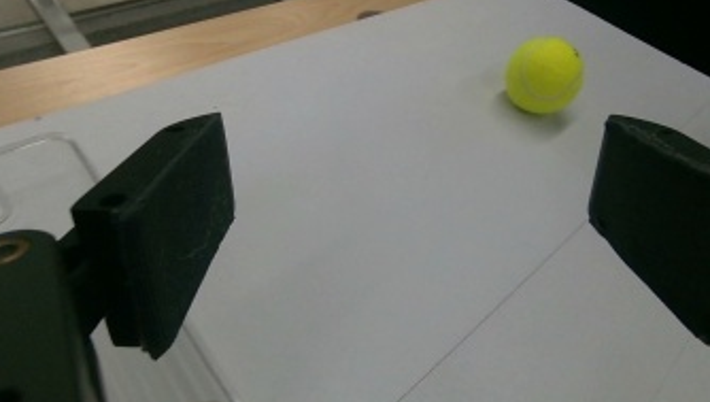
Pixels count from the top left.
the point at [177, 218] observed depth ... 8.1 cm.
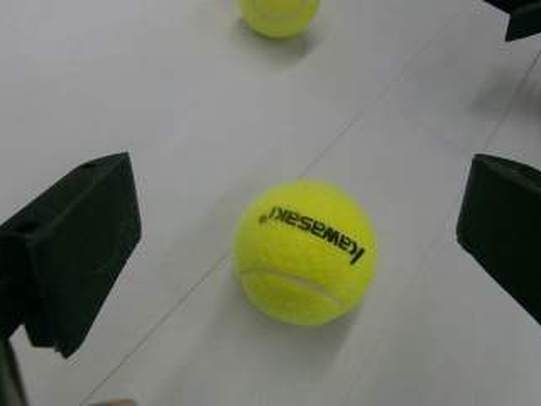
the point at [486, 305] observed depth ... 21.4 cm.
